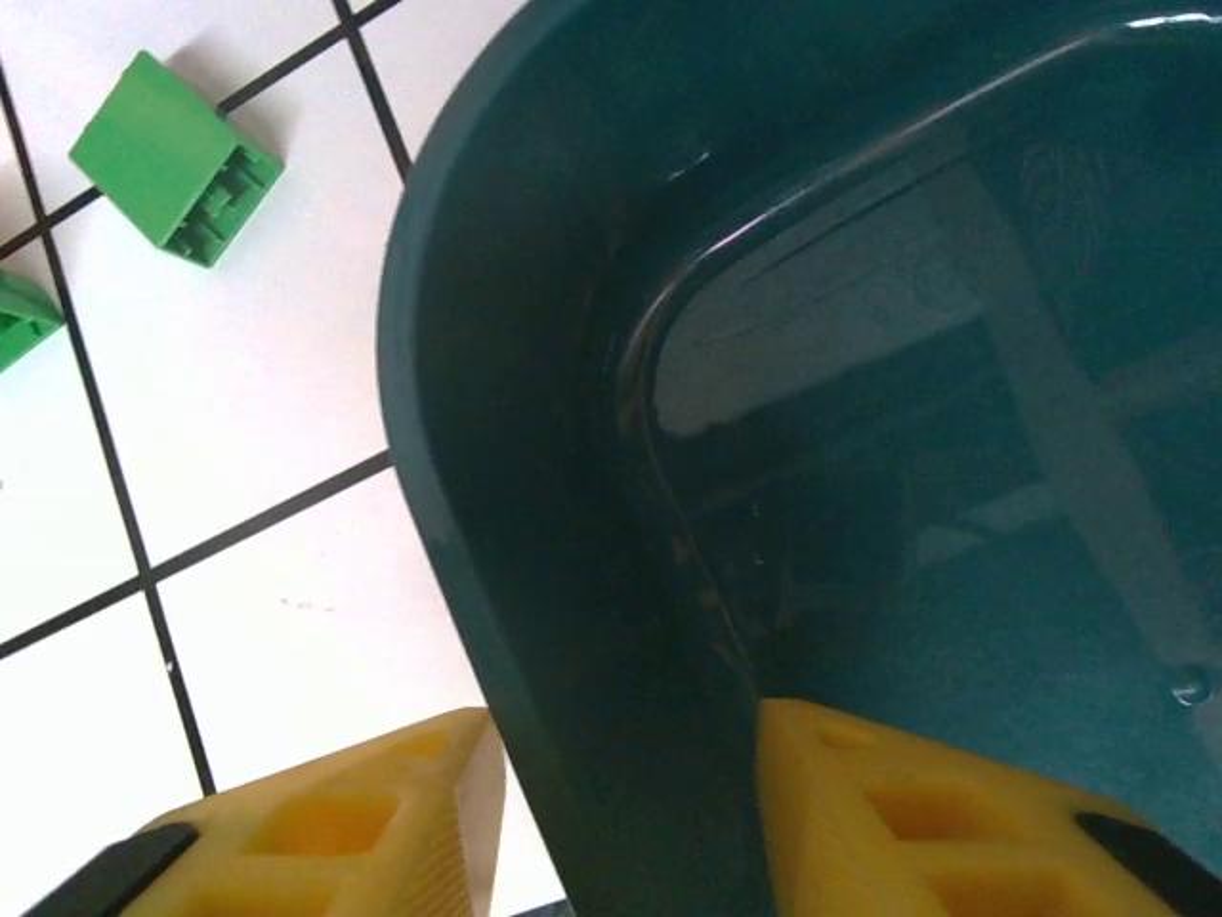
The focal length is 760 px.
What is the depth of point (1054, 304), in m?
0.13
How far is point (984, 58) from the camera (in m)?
0.13
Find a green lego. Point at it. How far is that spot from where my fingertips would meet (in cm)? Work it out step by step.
Where the fingertips would meet: at (627, 745), depth: about 9.3 cm
Green lego: at (184, 176), depth: about 16.8 cm
Ahead = object depth - fingertip depth = 16.8 - 9.3 = 7.5 cm
Right of the fingertips: about -9.8 cm
Down from the fingertips: about -9.9 cm
Total distance = sqrt(ahead^2 + right^2 + down^2) = sqrt(7.5^2 + (-9.8)^2 + (-9.9)^2) = 15.8 cm
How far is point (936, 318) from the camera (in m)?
0.14
